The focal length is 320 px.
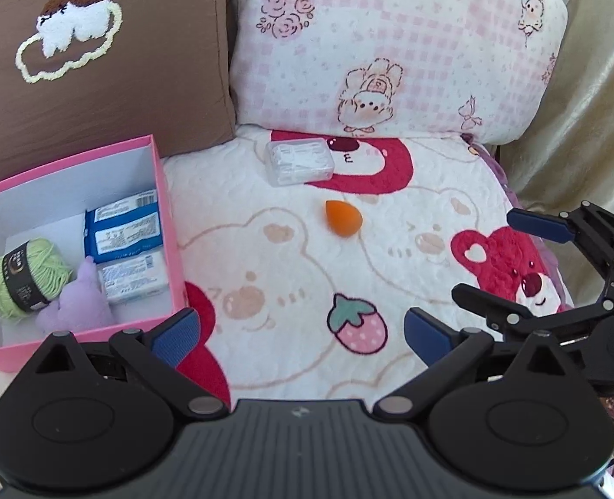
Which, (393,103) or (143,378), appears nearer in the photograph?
(143,378)

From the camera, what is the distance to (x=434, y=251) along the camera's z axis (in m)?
0.432

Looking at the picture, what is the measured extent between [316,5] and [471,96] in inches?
12.81

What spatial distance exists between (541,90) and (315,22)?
1.706 ft

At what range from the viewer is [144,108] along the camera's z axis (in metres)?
0.334

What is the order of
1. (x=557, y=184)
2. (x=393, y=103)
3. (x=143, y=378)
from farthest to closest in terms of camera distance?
(x=557, y=184) > (x=393, y=103) > (x=143, y=378)

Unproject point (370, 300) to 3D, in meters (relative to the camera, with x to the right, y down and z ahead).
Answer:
(0.077, 0.062, 0.384)

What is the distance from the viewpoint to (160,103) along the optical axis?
0.340 metres

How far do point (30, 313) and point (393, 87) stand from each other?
1.922 ft

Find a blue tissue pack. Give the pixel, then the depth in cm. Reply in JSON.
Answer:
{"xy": [123, 228], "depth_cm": 35.3}

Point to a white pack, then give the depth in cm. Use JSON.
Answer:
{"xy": [132, 278], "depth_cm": 32.6}

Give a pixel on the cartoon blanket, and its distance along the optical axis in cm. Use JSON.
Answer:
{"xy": [278, 280], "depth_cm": 38.1}

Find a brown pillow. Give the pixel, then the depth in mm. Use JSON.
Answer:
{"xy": [79, 98], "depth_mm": 283}

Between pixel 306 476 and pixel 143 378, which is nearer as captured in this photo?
pixel 306 476

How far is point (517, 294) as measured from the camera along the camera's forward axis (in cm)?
41.2

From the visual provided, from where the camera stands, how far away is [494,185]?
50.7 centimetres

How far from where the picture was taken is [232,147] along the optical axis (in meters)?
0.457

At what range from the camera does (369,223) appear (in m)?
0.434

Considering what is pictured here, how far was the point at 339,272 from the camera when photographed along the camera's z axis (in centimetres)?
39.5

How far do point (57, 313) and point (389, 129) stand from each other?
545mm

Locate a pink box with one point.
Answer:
(169, 229)

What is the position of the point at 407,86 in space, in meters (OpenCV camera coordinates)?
(0.159, -0.253, 0.443)

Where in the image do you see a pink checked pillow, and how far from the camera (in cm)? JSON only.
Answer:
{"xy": [404, 55], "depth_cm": 40.0}
